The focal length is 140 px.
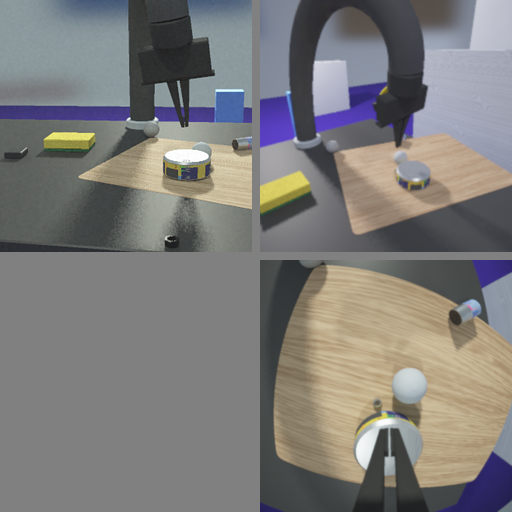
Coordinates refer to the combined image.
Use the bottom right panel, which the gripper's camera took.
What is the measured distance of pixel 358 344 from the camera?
15.6 centimetres

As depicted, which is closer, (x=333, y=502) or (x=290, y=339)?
(x=290, y=339)

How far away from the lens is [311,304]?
0.139 metres

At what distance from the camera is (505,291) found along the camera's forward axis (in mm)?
288

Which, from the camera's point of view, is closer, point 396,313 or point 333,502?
point 396,313

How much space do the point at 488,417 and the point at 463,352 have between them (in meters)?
0.136

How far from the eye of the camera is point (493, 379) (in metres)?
0.190

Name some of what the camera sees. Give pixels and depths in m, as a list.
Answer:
- nut (377, 405): 0.167 m
- ball (409, 385): 0.131 m
- can (371, 432): 0.138 m
- battery (464, 312): 0.139 m

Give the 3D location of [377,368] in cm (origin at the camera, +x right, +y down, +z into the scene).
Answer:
(-1.1, -2.1, 16.3)

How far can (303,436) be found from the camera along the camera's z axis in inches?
6.46

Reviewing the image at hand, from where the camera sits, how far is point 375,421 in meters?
0.143

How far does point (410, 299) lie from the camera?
15.4cm

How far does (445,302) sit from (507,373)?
18.4 cm

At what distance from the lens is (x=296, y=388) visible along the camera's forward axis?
0.154 metres

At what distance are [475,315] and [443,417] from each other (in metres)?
0.157

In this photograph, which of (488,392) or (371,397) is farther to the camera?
(488,392)

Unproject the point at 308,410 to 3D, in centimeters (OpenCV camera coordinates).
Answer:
(-10.3, 3.2, 16.0)

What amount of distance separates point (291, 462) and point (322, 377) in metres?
0.164
